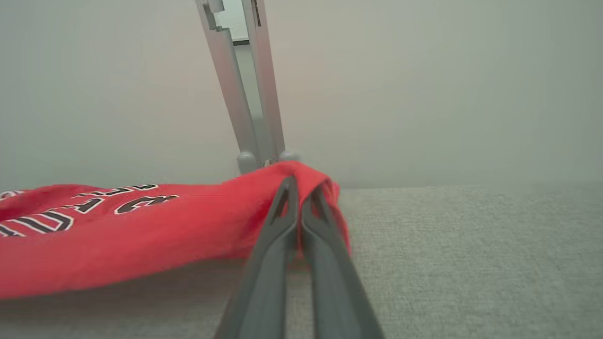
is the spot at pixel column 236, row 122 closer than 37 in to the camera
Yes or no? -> yes
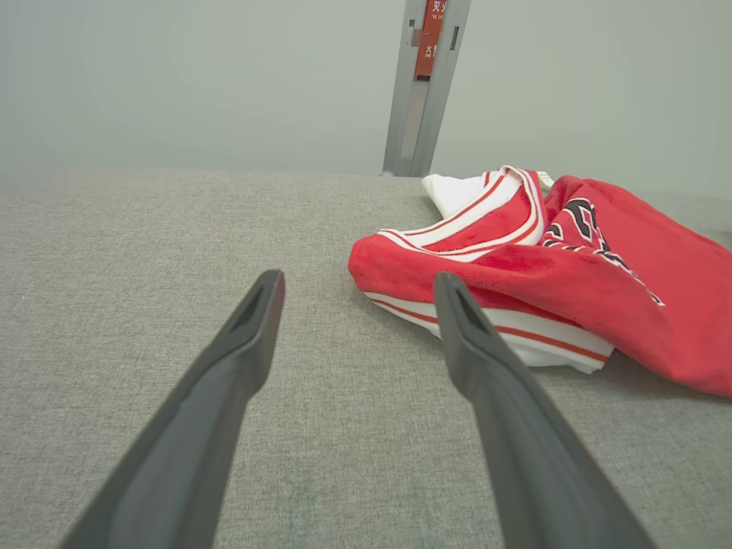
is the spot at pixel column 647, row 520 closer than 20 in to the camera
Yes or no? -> yes
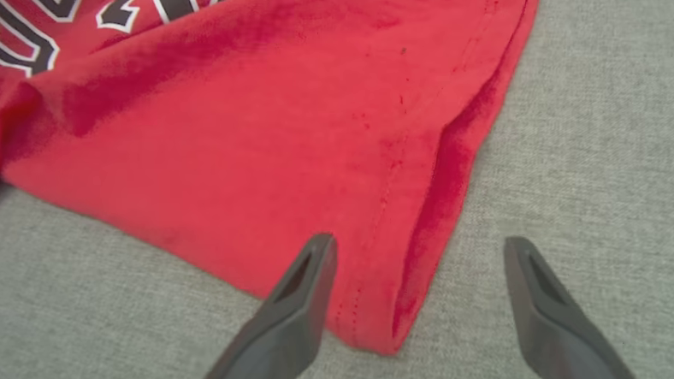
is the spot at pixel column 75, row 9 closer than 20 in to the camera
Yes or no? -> yes
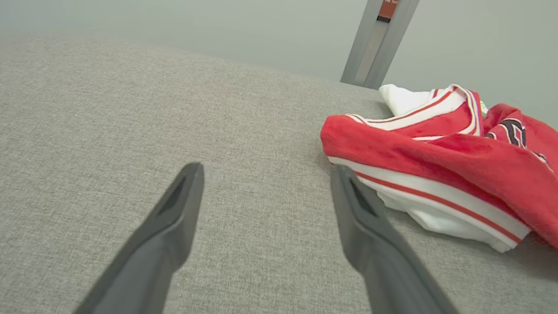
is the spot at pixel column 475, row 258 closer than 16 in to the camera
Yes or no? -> yes
